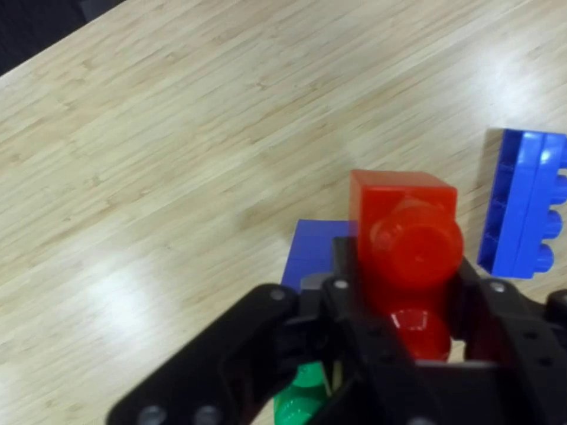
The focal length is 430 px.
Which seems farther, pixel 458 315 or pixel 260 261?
pixel 260 261

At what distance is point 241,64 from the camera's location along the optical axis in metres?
0.350

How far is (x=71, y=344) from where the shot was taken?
41.4 centimetres

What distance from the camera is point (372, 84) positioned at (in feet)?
1.158

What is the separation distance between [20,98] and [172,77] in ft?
0.392

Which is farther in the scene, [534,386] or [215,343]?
[215,343]

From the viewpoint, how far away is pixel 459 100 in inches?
14.01

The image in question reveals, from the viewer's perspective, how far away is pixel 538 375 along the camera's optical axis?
80 mm

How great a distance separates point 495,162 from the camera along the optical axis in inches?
14.58

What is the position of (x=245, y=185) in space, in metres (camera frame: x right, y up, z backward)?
(-0.032, 0.023, -0.376)

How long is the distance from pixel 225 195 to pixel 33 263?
176mm

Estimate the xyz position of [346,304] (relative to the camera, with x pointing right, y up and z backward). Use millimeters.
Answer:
(17, -25, -114)

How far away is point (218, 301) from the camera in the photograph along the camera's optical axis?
405 mm

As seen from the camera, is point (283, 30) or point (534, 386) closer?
point (534, 386)

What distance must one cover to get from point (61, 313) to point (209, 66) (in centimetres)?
25.4

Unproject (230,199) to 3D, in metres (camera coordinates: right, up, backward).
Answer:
(-0.045, 0.011, -0.379)

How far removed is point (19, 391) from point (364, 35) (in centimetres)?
44.5

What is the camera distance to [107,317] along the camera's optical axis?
0.407 m

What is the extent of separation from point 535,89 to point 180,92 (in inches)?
11.66

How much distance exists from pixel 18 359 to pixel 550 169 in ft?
1.622

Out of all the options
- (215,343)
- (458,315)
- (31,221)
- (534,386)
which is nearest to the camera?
(534,386)

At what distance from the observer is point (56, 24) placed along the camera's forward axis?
113.9 cm

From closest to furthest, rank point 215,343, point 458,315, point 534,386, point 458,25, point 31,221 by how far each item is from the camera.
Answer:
point 534,386, point 215,343, point 458,315, point 458,25, point 31,221
